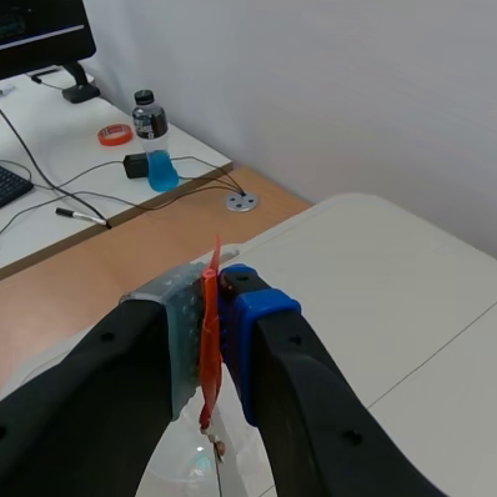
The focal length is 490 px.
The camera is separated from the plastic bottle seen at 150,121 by 1020 millimeters.
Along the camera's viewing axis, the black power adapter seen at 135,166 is 1165 millimeters out.
